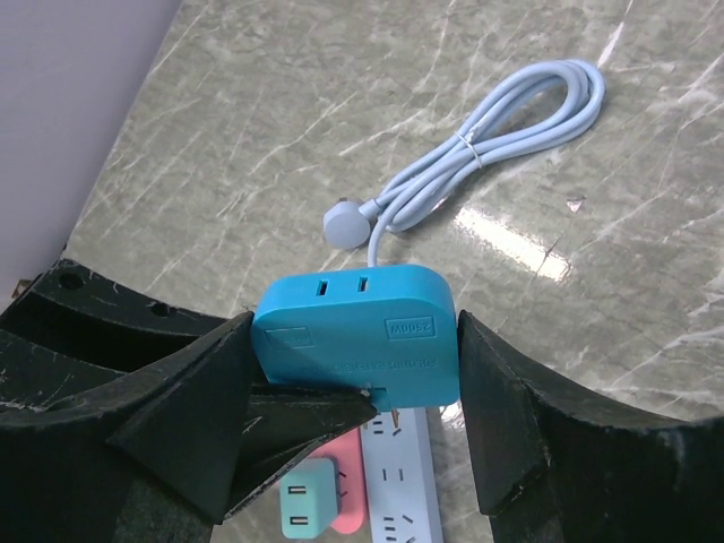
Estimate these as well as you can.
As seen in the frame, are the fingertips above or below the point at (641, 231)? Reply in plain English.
The fingertips appear below the point at (641, 231) in the frame.

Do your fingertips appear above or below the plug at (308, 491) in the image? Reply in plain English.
The fingertips appear above the plug at (308, 491) in the image.

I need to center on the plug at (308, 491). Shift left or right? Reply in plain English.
Left for the plug at (308, 491).

